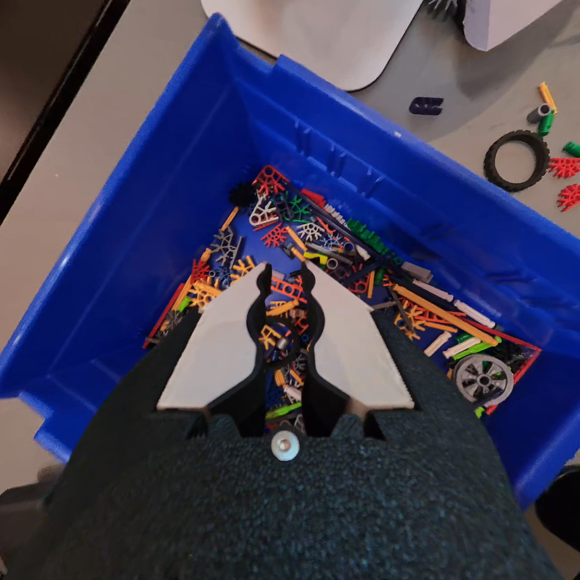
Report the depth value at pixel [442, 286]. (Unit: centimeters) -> Approx. 19.3 cm.
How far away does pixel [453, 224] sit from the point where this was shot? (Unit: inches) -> Approx. 5.0 in.
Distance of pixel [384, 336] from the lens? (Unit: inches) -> Approx. 3.3 in.
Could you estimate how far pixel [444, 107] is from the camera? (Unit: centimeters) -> Approx. 19.6 cm.
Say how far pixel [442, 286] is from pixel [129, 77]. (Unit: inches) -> Approx. 12.7 in.
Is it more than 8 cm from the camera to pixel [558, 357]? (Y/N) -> Y.
